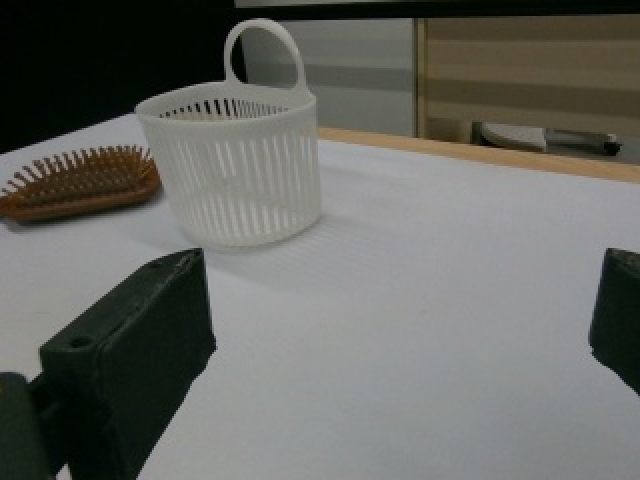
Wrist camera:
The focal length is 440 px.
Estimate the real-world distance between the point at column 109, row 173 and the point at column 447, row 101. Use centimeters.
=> 127.1 cm.
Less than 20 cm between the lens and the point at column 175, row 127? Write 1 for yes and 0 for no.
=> 0
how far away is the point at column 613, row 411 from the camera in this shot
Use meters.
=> 0.171 m.
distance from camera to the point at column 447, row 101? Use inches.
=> 56.8 in.
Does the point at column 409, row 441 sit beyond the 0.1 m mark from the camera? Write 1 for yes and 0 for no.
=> 1
